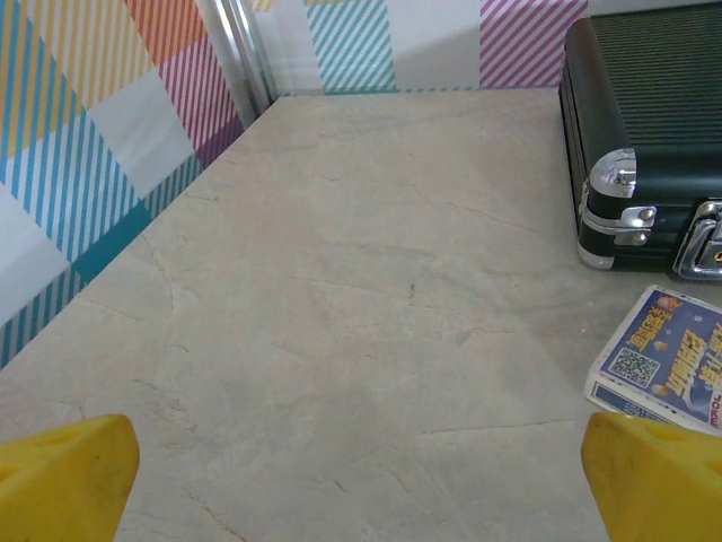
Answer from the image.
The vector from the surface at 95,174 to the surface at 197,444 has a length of 0.27 meters.
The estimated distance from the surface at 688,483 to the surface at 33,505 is 0.10 meters.
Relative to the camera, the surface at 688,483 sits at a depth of 0.07 meters.
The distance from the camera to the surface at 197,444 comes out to 0.20 meters.
